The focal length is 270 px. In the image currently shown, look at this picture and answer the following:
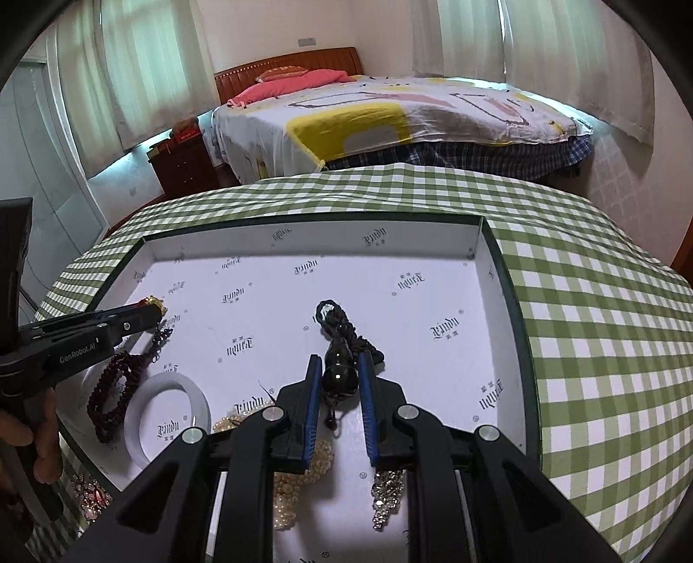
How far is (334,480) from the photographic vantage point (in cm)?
10.0

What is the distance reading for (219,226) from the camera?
0.677 feet

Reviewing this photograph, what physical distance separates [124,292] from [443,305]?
0.296 m

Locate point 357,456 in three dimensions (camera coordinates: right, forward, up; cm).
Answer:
(0.9, 10.6, -7.3)

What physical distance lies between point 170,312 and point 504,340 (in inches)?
9.37

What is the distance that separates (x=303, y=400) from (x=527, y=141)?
2.879 feet

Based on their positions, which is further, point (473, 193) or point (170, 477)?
point (473, 193)

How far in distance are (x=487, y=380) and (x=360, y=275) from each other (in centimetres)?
10.7

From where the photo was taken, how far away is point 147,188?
179.7 cm

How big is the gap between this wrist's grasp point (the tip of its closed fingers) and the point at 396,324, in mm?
45

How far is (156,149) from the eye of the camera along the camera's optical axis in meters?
1.398

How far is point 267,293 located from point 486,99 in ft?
3.096

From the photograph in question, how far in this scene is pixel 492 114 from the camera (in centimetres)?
50.1

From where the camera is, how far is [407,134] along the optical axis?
40.1 cm

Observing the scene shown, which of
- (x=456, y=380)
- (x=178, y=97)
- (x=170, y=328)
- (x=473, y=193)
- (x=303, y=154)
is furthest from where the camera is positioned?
(x=178, y=97)

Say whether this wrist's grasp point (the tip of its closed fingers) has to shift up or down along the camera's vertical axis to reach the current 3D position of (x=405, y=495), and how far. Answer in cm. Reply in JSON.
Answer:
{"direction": "down", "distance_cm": 4.9}

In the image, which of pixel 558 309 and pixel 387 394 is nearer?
pixel 387 394

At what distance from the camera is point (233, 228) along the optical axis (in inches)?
8.08

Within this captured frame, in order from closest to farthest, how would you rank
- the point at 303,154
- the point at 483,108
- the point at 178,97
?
the point at 303,154 → the point at 483,108 → the point at 178,97

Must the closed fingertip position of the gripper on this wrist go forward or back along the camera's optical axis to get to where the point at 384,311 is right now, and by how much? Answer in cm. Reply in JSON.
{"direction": "forward", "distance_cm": 3.0}

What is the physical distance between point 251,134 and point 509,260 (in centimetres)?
60.0

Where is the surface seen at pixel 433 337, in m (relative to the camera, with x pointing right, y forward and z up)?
(0.054, 0.142, -0.022)

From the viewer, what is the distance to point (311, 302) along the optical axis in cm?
17.3

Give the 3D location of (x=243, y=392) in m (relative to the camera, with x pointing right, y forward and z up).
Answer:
(-0.053, 0.137, -0.054)

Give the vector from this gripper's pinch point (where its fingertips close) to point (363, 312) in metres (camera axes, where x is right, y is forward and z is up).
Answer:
(0.014, 0.032, 0.027)

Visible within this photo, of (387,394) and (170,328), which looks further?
(170,328)

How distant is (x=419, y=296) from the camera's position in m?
0.163
